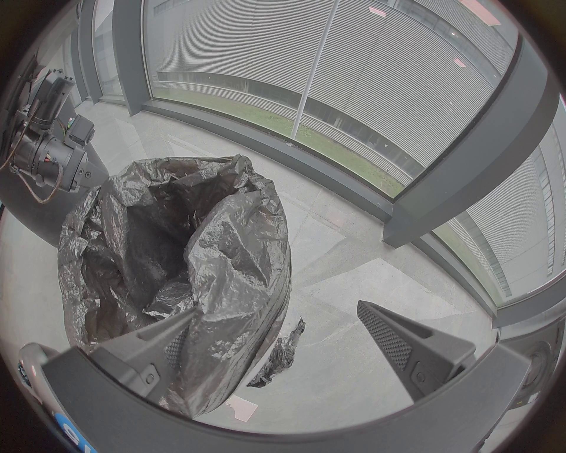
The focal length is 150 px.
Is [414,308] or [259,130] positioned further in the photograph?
[259,130]

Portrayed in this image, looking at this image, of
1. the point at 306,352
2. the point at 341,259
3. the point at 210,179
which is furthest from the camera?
the point at 341,259

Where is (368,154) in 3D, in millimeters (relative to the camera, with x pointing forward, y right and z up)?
(417, 273, 232)

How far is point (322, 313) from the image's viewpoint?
12.62 inches

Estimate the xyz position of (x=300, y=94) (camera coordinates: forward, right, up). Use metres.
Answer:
(0.374, 0.054, 0.407)

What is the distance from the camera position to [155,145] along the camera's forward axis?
451 millimetres

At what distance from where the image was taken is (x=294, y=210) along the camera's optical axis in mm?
424

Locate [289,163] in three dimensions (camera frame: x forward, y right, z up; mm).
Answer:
(489, 24, 215)

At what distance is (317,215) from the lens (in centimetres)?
43.1

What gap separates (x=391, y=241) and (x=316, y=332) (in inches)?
13.58

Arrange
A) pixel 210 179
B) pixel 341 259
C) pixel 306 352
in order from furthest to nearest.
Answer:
pixel 341 259, pixel 306 352, pixel 210 179

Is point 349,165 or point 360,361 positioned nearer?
point 360,361

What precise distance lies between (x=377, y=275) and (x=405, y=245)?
0.191 meters

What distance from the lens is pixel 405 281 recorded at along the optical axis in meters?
0.391

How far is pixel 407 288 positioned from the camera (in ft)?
1.255

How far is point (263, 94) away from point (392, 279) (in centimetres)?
72.6

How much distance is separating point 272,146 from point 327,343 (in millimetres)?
583

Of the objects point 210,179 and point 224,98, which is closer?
point 210,179

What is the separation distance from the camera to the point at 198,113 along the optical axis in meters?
0.520

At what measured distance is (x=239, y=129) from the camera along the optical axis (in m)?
0.500

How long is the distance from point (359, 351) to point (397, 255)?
31.3 cm

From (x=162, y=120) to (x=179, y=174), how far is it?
0.783m

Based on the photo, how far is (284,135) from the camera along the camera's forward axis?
0.497m
